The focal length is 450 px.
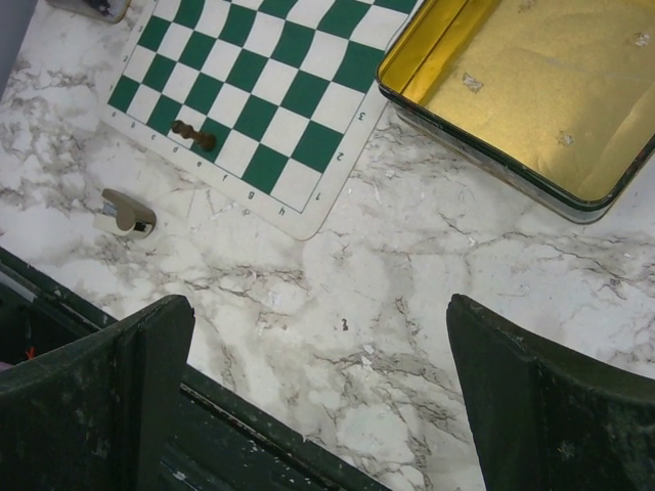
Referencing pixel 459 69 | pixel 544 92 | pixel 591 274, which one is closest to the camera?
pixel 591 274

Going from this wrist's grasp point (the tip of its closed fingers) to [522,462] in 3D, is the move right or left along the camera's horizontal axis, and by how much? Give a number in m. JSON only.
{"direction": "right", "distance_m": 0.043}

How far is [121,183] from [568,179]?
1.388 ft

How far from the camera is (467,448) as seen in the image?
11.52 inches

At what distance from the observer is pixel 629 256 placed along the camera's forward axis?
26.9 centimetres

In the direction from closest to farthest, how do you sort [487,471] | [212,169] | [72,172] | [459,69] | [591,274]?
[487,471]
[591,274]
[459,69]
[212,169]
[72,172]

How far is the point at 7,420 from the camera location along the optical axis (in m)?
0.067

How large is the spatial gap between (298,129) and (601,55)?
230mm

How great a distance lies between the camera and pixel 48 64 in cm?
57.1

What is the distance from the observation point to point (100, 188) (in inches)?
19.29

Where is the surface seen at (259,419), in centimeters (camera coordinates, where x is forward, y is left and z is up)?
(36.2, 5.6, -14.3)

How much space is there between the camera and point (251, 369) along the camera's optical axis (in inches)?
14.66

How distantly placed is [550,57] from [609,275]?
154mm

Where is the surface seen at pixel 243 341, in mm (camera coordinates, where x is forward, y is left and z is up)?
(381, 72, -82)

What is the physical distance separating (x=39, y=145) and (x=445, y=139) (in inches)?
19.86

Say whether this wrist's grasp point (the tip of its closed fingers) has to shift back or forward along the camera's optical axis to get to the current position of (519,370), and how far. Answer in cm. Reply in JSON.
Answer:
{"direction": "back", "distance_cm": 5.9}

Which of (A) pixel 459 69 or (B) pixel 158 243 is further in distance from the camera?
(B) pixel 158 243

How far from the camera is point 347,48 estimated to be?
37.9cm

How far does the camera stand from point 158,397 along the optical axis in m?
0.121

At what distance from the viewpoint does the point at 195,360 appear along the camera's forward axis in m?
0.399

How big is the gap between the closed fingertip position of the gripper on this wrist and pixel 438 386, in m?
0.193

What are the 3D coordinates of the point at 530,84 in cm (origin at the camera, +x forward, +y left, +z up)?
(30.6, -14.1, 11.2)

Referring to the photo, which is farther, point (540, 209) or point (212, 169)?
point (212, 169)

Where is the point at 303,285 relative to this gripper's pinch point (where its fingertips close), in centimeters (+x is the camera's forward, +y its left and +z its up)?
(21.4, 1.6, -1.3)

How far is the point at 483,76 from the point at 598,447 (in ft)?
1.015

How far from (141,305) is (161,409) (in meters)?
0.342

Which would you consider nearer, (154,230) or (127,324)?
(127,324)
